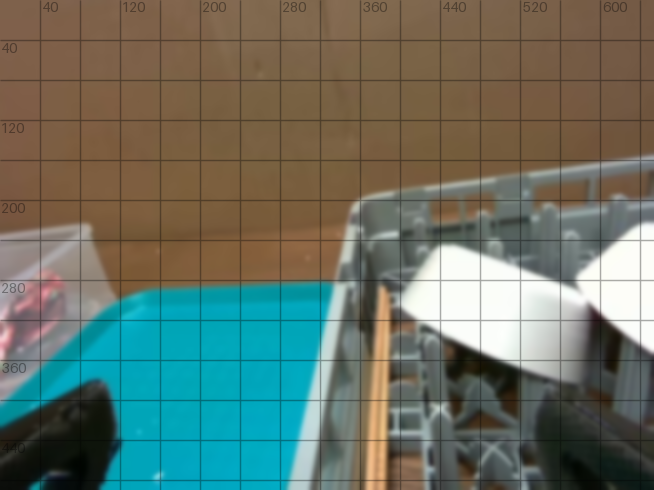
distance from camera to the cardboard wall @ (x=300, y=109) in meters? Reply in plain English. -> Measured from the camera, the cardboard wall @ (x=300, y=109) is 0.583 metres away.
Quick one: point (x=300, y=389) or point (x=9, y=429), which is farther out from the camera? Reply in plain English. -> Of the two, point (x=9, y=429) and point (x=300, y=389), the farther is point (x=300, y=389).
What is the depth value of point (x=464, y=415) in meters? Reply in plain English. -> Point (x=464, y=415) appears at a camera distance of 0.287 metres.
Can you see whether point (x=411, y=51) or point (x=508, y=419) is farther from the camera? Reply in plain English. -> For point (x=411, y=51) versus point (x=508, y=419), the deeper object is point (x=411, y=51).
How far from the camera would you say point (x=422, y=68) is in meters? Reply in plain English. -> From the viewpoint of this photo, point (x=422, y=68) is 0.523 metres away.
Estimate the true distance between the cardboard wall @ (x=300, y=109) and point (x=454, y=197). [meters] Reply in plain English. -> The 3D distance between the cardboard wall @ (x=300, y=109) and point (x=454, y=197) comes to 0.263 metres.
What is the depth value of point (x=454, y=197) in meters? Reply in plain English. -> The camera is separated from point (x=454, y=197) by 0.420 metres.
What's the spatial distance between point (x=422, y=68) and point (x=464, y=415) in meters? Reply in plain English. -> As the crow flies, point (x=422, y=68) to point (x=464, y=415) is 0.398 metres.
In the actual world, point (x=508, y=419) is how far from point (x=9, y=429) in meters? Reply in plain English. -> Measured point to point, point (x=508, y=419) and point (x=9, y=429) are 0.279 metres apart.
